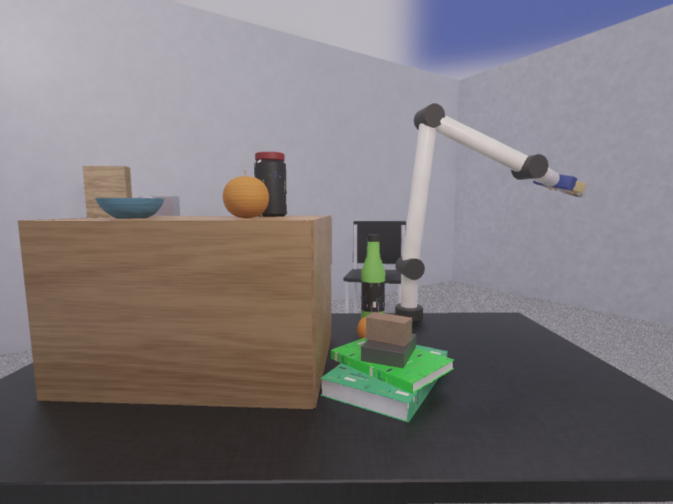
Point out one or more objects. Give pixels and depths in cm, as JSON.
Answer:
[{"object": "box", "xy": [389, 328], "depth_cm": 61.0}, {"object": "book", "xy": [400, 378], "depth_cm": 54.7}, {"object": "jar", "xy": [273, 181], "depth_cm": 69.3}]

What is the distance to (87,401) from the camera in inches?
22.37

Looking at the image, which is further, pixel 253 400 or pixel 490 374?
pixel 490 374

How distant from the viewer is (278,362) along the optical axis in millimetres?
540

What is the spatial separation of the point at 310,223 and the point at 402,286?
20.38 inches

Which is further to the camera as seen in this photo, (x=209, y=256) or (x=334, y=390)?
(x=334, y=390)

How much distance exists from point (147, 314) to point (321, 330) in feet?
0.899

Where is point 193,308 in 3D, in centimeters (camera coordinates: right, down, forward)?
(-21.0, 8.4, 53.8)

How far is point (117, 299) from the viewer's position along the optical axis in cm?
54.4

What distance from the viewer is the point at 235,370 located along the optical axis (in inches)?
21.50

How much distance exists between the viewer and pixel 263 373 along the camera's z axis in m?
0.544

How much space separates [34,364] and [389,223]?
8.245ft

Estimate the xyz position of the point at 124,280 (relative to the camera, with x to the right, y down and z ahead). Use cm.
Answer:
(-31.3, 4.2, 54.0)

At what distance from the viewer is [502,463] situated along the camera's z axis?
1.408 ft

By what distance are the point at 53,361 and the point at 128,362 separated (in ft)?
0.394

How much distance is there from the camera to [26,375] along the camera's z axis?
0.658m

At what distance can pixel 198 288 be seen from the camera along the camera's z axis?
53.4 centimetres

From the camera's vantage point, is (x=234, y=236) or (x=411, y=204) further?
(x=411, y=204)
